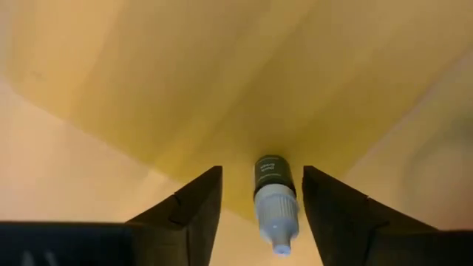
The distance between the lens and the small grey-capped dropper bottle located at (276, 207) is 0.086 m.
The TCP must translate sideways to align with the small grey-capped dropper bottle located at (276, 207), by 0.004 m right.
